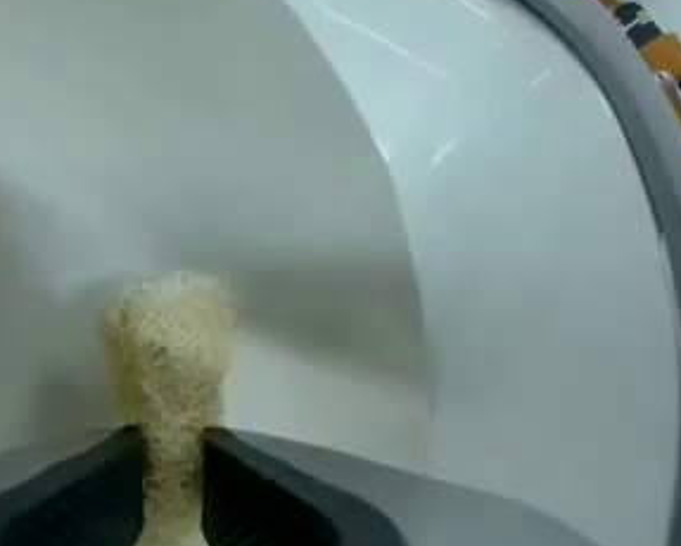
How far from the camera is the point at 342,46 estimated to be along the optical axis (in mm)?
159

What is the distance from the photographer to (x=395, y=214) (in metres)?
0.18

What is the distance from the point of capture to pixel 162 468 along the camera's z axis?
95mm

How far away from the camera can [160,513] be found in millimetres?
97
